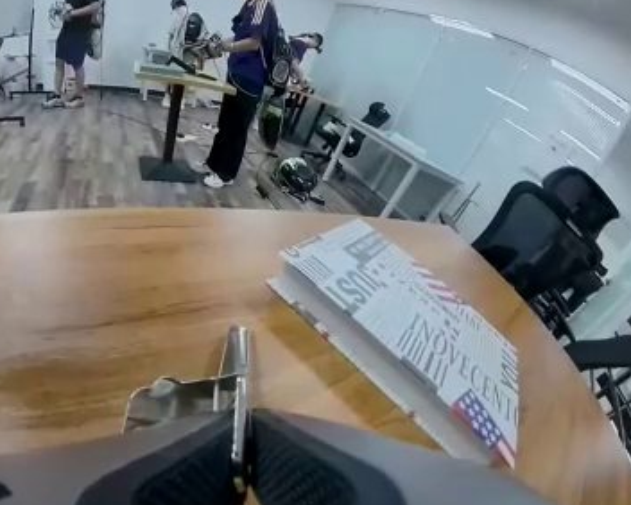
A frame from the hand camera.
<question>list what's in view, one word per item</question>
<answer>table, book, clip, gripper, people, chairs, desks, helmet, floor, glass</answer>
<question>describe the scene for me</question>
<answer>A wooden table fills the foreground, with a book-like item in a newsprint and flag pattern and a metal clip near the gripper. Behind it is an office-like room with a wood-look floor, glass walls, black chairs and white desks. Several people are standing around in the background, one of them at a small pedestal table.</answer>
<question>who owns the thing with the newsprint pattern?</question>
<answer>The photo can't tell me who owns it.</answer>
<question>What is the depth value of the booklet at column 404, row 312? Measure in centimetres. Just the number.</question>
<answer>23.6</answer>
